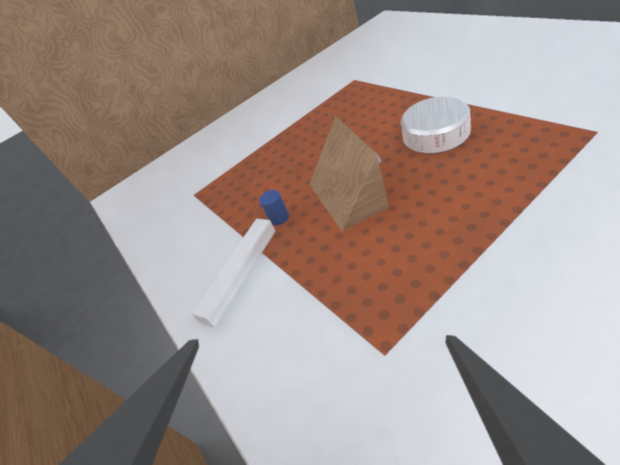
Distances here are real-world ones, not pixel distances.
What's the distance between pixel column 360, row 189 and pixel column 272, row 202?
about 11 centimetres

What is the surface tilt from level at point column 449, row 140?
about 90°

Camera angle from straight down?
about 47°

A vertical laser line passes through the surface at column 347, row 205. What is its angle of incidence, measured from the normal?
about 51°

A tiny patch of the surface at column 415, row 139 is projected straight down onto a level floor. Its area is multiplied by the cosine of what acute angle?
about 90°

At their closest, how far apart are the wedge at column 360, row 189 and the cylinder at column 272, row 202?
about 4 centimetres

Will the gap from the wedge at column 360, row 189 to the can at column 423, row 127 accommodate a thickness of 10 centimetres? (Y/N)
N

